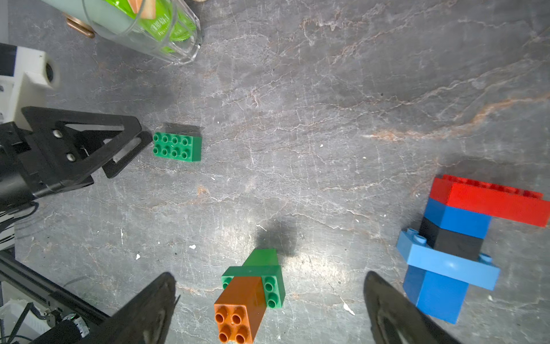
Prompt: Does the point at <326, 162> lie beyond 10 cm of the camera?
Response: Yes.

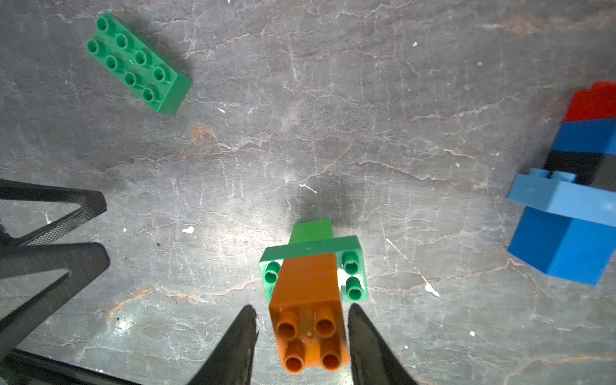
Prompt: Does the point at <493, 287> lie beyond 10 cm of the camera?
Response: Yes.

